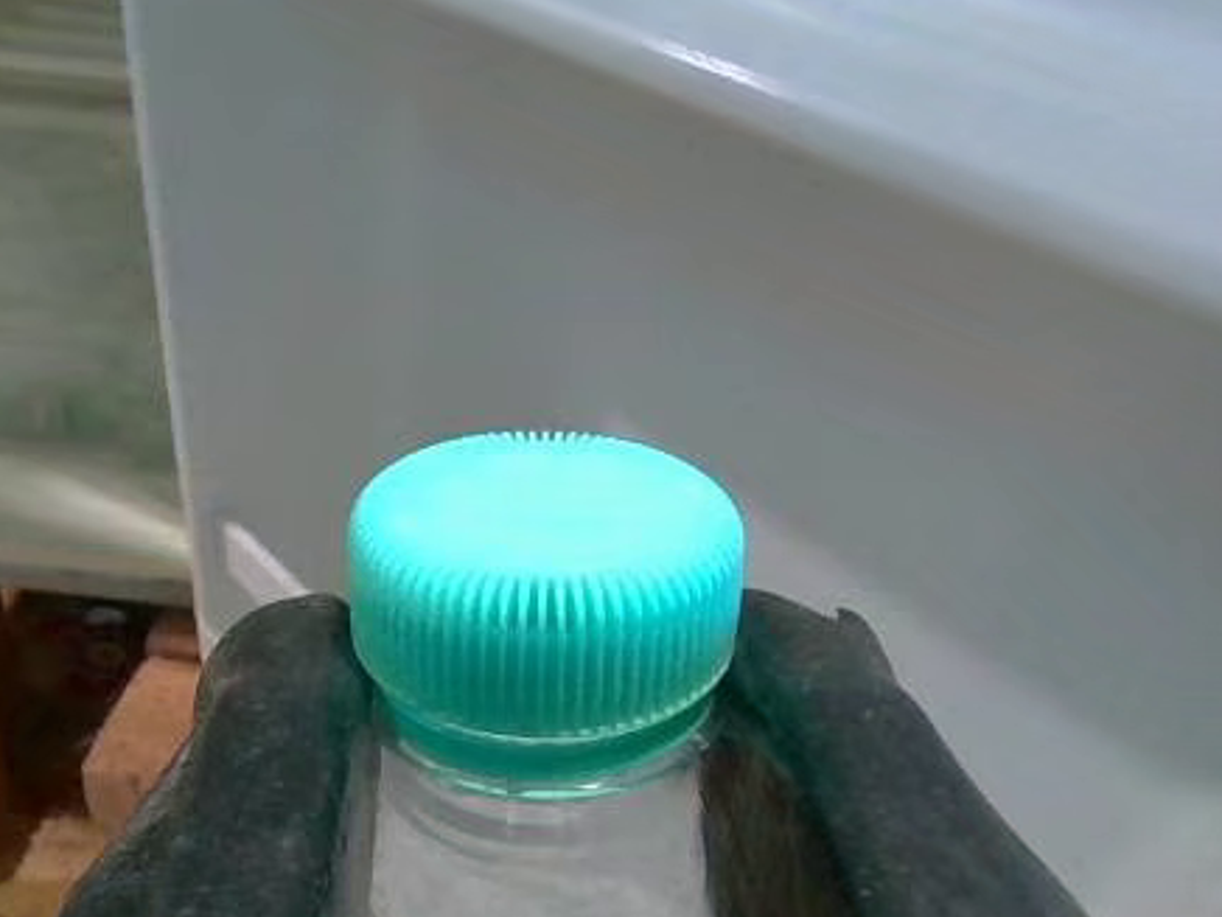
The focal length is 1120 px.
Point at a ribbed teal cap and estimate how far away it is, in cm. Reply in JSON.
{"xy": [545, 587], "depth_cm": 7.3}
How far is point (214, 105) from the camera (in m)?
0.333
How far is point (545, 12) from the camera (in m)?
0.211
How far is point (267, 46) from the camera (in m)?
0.315
